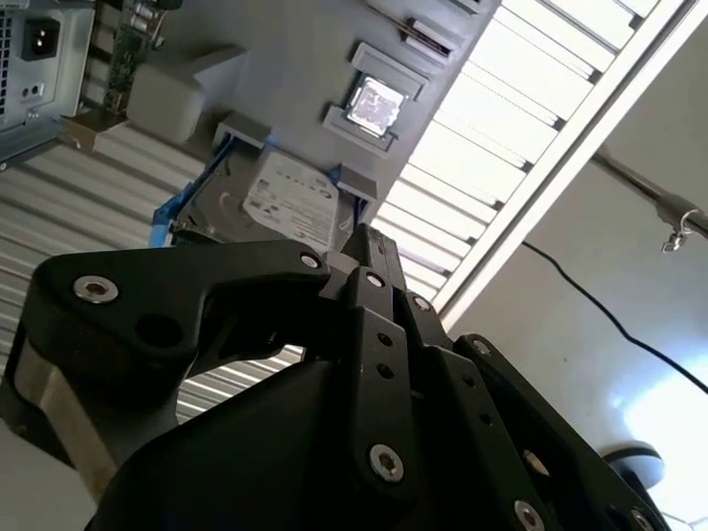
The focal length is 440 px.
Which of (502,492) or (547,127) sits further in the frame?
(547,127)

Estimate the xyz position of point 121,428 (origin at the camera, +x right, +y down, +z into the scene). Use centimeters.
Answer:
(-3.4, 2.4, 6.4)

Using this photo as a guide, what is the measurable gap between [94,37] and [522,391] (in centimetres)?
36.6

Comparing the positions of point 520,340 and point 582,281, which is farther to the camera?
point 520,340

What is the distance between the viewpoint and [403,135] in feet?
1.113

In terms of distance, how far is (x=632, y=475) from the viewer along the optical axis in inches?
74.11

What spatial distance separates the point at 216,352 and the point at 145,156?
0.322m

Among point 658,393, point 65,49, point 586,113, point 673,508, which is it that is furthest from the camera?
point 673,508

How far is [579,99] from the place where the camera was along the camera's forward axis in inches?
13.06

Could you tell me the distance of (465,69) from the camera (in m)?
0.321

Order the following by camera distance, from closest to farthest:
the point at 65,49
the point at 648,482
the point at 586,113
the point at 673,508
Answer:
the point at 65,49 < the point at 586,113 < the point at 648,482 < the point at 673,508

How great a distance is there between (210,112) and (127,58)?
7.9 cm

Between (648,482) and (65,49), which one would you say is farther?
(648,482)

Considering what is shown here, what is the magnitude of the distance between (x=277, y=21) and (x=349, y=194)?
5.13 inches

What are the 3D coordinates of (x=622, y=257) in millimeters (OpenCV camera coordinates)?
(823, -23, 1326)

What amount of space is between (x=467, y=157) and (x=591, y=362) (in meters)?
1.497

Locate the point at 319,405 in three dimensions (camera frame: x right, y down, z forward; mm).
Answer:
(-6, 25, 77)

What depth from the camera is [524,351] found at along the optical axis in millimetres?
1537

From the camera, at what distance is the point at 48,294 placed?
0.213 feet

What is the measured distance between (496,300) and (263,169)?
4.097 feet

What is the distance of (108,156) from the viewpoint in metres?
0.360

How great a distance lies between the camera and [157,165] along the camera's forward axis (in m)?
0.365

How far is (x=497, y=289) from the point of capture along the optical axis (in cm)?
140.0
